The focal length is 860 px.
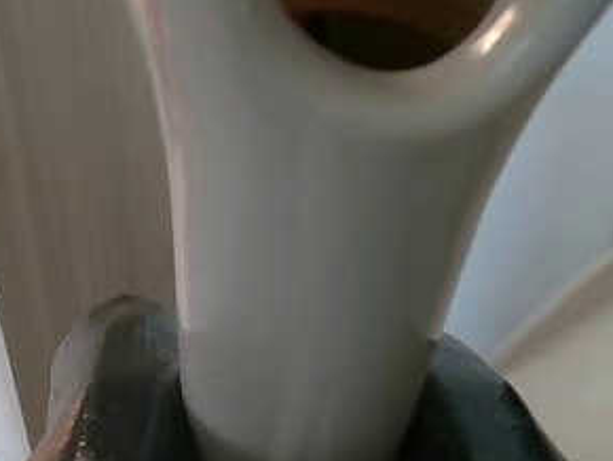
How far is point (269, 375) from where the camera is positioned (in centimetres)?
6.7

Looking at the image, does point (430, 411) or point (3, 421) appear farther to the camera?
point (3, 421)

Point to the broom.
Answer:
[320,216]

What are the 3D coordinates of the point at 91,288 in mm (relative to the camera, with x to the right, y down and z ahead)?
(-239, 64, 937)

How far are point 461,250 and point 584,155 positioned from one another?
94.9 centimetres

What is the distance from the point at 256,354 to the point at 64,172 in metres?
0.828

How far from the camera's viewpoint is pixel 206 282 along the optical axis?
64 millimetres

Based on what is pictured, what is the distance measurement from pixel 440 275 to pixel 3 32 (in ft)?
2.471

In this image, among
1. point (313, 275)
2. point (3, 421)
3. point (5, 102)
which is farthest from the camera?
point (3, 421)

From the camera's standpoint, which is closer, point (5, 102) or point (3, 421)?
point (5, 102)

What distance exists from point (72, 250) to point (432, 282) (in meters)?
0.871

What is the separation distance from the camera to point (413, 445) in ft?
0.265

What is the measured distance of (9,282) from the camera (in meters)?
0.827

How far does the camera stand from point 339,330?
6.4cm

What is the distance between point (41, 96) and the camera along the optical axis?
80.4 cm

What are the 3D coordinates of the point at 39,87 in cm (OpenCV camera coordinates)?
(-25.1, -13.4, 79.8)

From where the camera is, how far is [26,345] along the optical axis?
86.9 centimetres

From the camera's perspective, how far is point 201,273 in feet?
0.211
